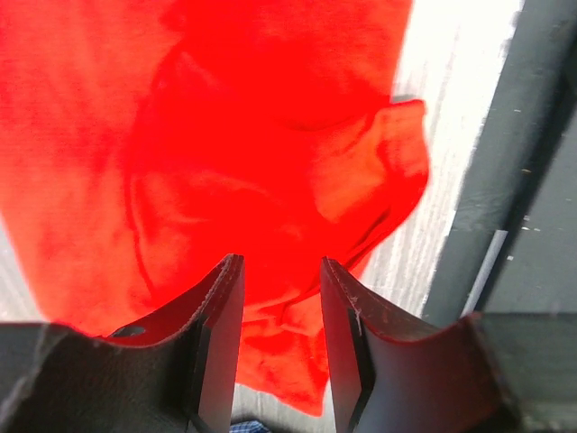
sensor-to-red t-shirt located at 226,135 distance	18.5 cm.
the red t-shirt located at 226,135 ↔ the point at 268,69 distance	4.0 cm.
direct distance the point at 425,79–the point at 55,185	21.2 cm.
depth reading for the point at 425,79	16.9 cm.
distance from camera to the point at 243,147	18.8 cm.
